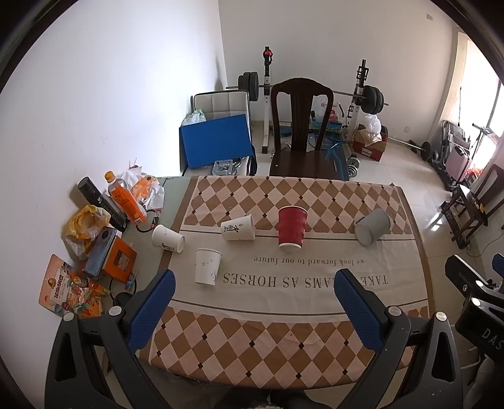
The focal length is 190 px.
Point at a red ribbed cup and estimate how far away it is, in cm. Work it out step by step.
Position in the image: (291, 216)
Opposite edges: (292, 205), (292, 251)
Size in pixels = 251 − 205 = 46 px
True size ≈ 13.3 cm
Distance from the camera = focal length × true size ÷ size in pixels = 190 × 13.3 ÷ 46 = 54.9 cm
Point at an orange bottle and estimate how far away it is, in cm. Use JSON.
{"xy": [118, 189], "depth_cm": 48.2}
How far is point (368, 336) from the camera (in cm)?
6.8
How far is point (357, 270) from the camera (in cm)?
48.7
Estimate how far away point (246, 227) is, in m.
0.522
